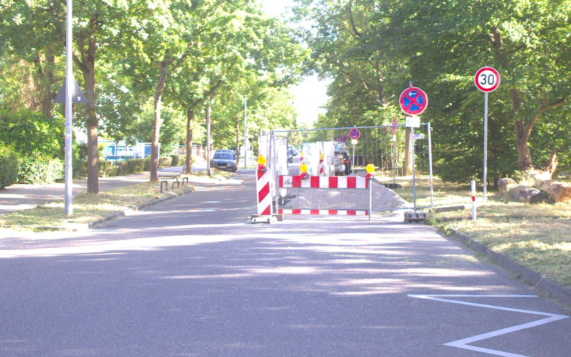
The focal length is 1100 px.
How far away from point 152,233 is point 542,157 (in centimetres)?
1691

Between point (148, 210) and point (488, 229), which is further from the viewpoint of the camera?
point (148, 210)

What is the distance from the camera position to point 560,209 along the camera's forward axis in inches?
947

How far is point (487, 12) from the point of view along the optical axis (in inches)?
1174

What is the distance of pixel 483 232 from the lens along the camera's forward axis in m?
18.4

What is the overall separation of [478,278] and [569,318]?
3.19 m

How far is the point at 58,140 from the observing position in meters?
48.7

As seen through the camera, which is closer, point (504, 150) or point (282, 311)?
point (282, 311)

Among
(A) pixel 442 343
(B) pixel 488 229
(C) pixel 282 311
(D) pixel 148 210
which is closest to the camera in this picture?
(A) pixel 442 343

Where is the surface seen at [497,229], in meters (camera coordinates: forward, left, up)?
(18.99, -3.66, -0.87)

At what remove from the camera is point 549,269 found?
42.0ft

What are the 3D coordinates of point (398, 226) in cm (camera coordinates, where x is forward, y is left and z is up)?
(2273, -234, -97)

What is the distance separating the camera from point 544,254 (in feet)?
47.0

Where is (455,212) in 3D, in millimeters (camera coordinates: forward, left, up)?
(23777, -3681, -721)

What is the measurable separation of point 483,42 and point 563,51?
106 inches

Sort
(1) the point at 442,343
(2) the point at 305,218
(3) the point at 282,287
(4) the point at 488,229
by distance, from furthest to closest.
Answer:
1. (2) the point at 305,218
2. (4) the point at 488,229
3. (3) the point at 282,287
4. (1) the point at 442,343

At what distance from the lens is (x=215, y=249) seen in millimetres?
17423

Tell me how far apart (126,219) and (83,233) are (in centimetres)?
444

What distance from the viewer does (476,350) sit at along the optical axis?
868 centimetres

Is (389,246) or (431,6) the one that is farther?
(431,6)

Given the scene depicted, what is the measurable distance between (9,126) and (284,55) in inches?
657

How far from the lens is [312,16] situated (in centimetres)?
6194

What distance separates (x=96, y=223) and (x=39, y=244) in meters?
4.11
